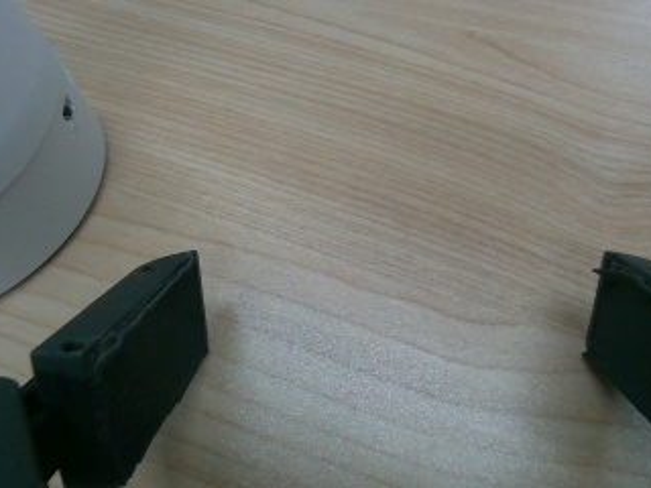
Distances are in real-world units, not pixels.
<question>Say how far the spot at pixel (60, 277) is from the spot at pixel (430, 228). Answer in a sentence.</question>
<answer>The estimated distance from the spot at pixel (430, 228) to the spot at pixel (60, 277) is 90 millimetres.</answer>
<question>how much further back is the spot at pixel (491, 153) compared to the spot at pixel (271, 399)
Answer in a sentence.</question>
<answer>The camera's distance to the spot at pixel (491, 153) is greater than its distance to the spot at pixel (271, 399) by 27 millimetres.</answer>
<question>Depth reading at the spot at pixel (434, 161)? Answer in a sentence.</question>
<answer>The estimated depth of the spot at pixel (434, 161) from the camera is 119 millimetres.</answer>
